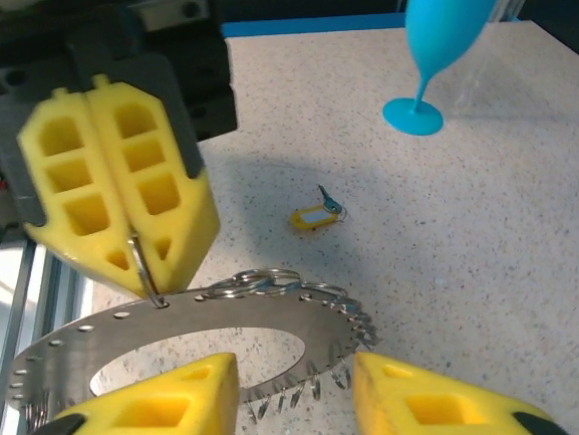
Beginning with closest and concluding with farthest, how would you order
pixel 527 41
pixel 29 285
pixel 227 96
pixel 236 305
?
1. pixel 236 305
2. pixel 227 96
3. pixel 29 285
4. pixel 527 41

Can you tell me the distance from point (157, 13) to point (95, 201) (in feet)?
0.230

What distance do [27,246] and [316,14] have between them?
576 millimetres

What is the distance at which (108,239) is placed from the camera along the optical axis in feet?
0.349

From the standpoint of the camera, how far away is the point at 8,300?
0.981 feet

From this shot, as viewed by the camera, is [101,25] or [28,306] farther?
[28,306]

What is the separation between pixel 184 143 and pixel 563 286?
1.170ft

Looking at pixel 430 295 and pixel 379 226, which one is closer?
pixel 430 295

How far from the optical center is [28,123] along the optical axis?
0.350 ft

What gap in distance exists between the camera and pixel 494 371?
0.931 feet

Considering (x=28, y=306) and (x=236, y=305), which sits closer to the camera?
(x=236, y=305)

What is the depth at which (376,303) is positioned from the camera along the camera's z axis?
31.5 cm

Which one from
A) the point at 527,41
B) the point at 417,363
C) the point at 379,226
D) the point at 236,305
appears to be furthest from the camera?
the point at 527,41

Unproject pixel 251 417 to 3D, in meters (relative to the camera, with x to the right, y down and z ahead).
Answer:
(-0.025, 0.132, 0.255)

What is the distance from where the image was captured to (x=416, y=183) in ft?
1.343

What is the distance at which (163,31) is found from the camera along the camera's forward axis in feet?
0.458

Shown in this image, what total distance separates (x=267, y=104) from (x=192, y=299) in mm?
407

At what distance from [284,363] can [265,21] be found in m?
0.574

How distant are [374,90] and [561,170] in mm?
238

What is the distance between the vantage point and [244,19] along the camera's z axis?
654 mm

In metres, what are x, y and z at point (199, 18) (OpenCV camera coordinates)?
(-0.032, -0.071, 0.141)

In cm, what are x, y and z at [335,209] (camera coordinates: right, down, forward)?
(4.4, -0.7, 37.6)

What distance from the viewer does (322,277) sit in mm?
328
